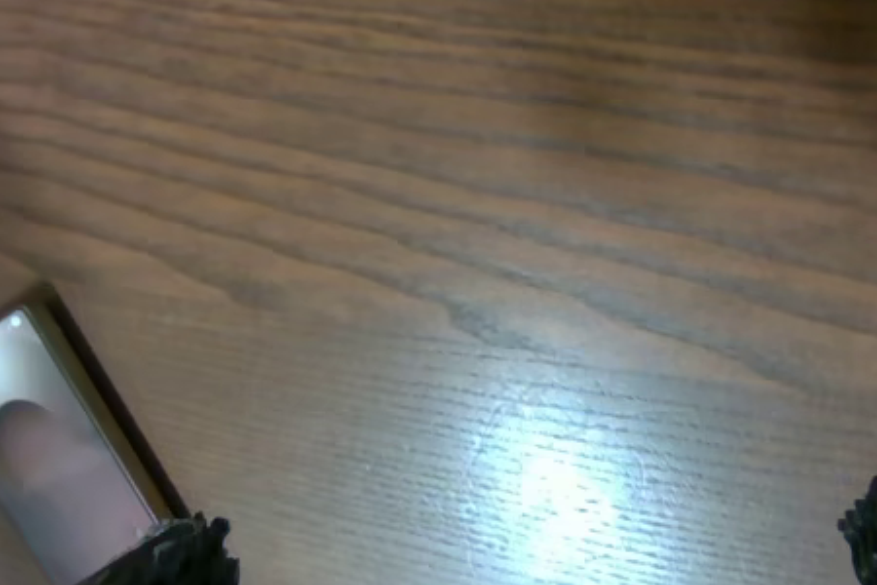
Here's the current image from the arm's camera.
- the phone at (22,392) fingertip range: 0.239 metres
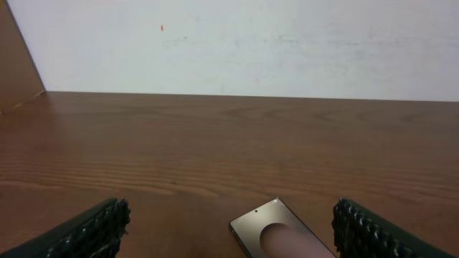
- the phone at (273,236) fingertip range: 0.190 metres
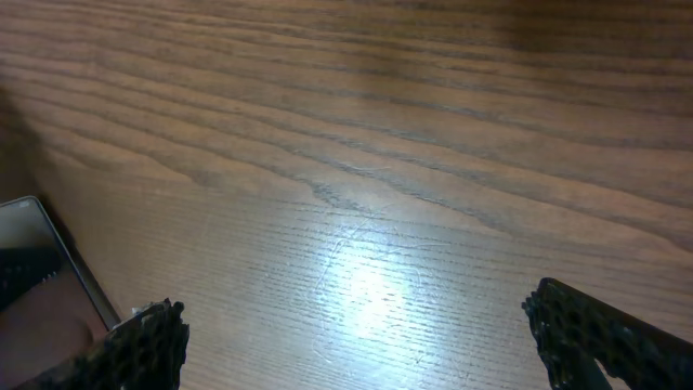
- the phone at (59,315) fingertip range: 0.272 metres
